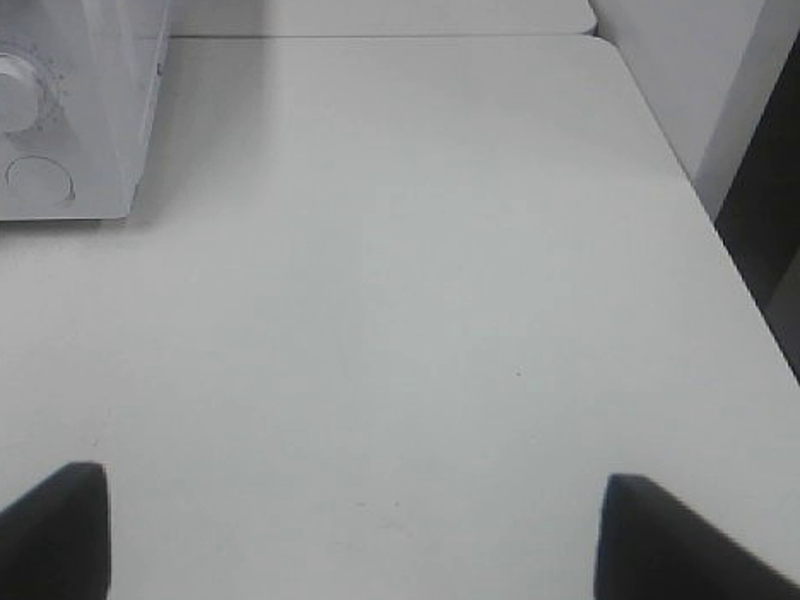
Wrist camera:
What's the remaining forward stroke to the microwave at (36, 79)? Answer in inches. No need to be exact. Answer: About 14 in, forward only.
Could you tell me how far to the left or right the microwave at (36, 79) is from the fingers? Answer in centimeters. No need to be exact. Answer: Probably 15 cm to the left.
